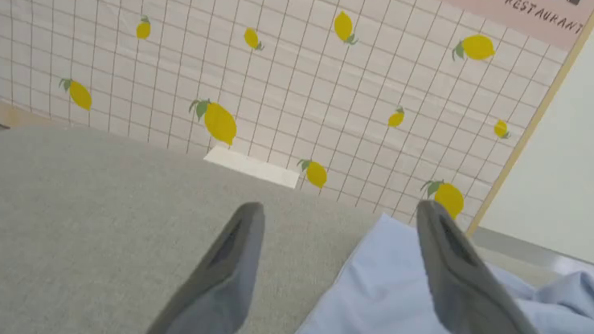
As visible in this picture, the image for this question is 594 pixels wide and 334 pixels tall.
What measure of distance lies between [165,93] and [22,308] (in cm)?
77.9

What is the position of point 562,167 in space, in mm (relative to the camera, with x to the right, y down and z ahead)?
(750, -2, 1052)

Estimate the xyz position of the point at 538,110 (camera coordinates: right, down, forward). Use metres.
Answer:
(0.534, -0.128, 0.833)

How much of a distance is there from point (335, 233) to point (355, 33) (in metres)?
0.573

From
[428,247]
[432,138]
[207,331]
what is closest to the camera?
[207,331]

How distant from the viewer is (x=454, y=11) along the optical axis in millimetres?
784

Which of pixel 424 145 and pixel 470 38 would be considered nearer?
pixel 470 38

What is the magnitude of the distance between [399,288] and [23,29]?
1.024 meters

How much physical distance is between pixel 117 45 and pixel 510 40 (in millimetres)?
849

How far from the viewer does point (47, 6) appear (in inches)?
35.32

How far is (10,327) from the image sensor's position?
0.213 meters

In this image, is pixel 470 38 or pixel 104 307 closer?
pixel 104 307

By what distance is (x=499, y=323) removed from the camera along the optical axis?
2.54 inches

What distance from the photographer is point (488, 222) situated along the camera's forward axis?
1.149 metres

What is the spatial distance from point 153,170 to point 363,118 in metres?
0.595

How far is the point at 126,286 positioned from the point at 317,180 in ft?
2.446

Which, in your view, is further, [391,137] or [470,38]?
[391,137]

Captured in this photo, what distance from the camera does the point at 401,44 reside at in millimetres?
824

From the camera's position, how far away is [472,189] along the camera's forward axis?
93.1 cm

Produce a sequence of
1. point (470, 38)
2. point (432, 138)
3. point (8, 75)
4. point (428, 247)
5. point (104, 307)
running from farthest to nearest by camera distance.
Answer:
point (8, 75)
point (432, 138)
point (470, 38)
point (104, 307)
point (428, 247)

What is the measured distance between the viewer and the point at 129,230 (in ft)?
0.996

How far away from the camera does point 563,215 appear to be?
3.643ft

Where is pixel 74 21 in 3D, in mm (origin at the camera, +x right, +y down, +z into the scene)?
(-490, -323, 904)
